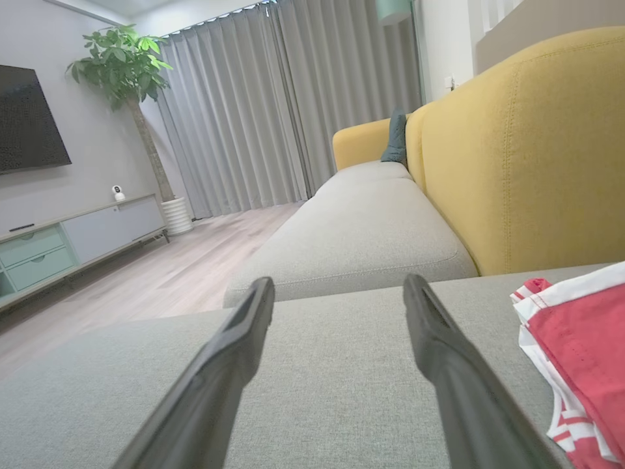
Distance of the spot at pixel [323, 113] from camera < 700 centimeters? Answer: yep
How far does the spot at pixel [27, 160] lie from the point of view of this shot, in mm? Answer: Roughly 2370 millimeters from the viewpoint.
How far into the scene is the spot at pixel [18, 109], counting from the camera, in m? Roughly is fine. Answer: 2.39 meters, roughly.
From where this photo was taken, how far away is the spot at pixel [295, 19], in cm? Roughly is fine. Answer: About 353 centimeters from the camera.
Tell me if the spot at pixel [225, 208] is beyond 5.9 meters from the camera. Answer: nope
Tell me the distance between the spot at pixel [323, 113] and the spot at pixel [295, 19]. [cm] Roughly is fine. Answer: About 95 centimeters, straight-line.
